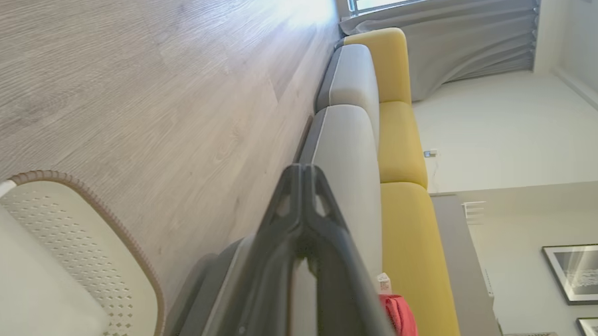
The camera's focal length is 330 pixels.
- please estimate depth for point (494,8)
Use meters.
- 3.175 m or so.
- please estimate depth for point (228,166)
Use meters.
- 0.990 m or so.
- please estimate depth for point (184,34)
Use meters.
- 0.821 m or so.
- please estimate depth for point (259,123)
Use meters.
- 1.224 m or so.
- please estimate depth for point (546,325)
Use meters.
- 1.801 m or so.
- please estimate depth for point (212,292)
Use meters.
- 0.716 m or so.
